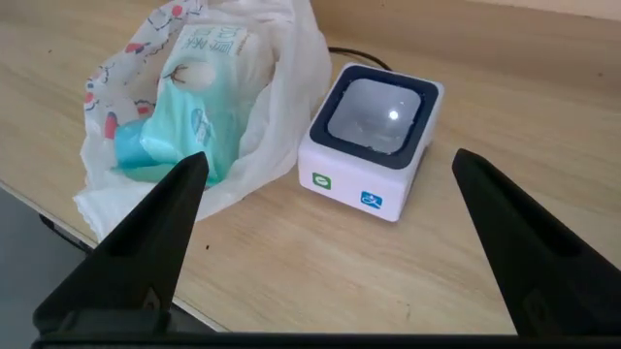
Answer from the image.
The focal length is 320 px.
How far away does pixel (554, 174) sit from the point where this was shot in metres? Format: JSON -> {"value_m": 0.292}
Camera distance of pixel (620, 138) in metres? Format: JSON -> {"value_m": 0.315}
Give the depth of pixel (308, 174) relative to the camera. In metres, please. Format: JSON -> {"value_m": 0.274}
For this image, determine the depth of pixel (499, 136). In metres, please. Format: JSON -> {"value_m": 0.323}
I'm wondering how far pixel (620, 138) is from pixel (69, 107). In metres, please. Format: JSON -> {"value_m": 0.617}
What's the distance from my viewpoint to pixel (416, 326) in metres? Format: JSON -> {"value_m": 0.222}
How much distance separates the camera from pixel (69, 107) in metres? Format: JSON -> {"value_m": 0.392}
